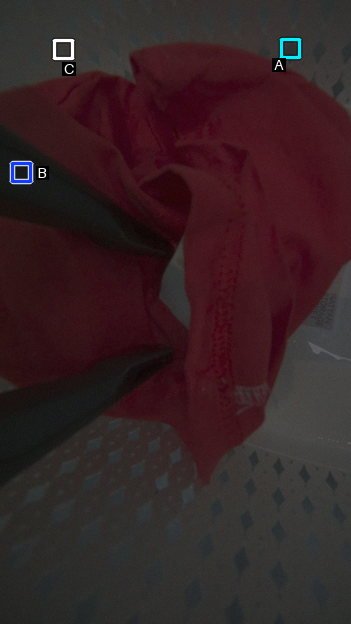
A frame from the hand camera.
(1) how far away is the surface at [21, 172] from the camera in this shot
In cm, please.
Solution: 5.2 cm
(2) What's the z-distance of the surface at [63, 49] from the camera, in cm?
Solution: 11.2 cm
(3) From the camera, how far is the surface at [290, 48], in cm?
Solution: 11.4 cm
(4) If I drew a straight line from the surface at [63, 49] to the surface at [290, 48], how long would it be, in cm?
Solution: 11.6 cm
